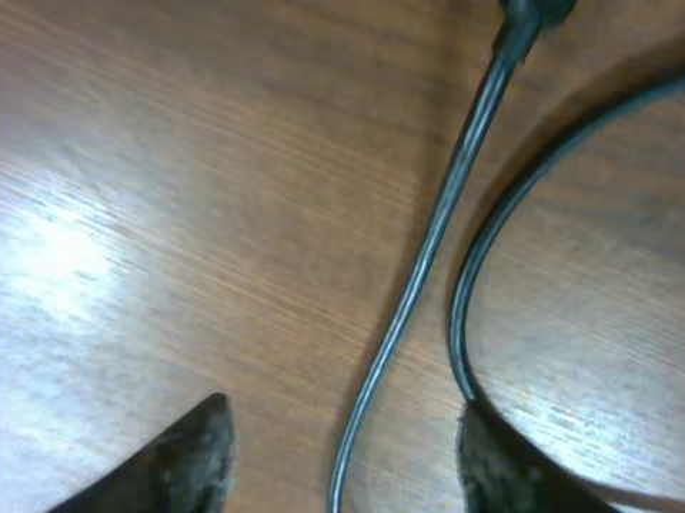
Q: Please identify which of pixel (x=384, y=107) and pixel (x=44, y=312) is nearest the camera.
A: Pixel (x=384, y=107)
Q: How far is pixel (x=190, y=54) from pixel (x=587, y=251)?
A: 0.12 metres
Q: the depth at pixel (x=574, y=175)?
A: 0.12 metres
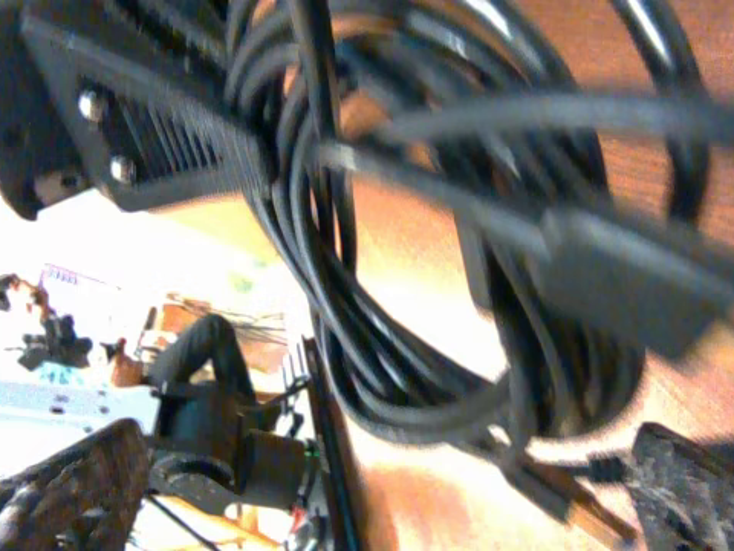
Q: Please identify which of pixel (x=240, y=458) and pixel (x=40, y=51) is nearest the camera.
A: Pixel (x=40, y=51)
Q: How far is pixel (x=286, y=447) from pixel (x=40, y=51)?
A: 0.38 metres
Q: the depth at pixel (x=246, y=66)?
A: 0.12 metres
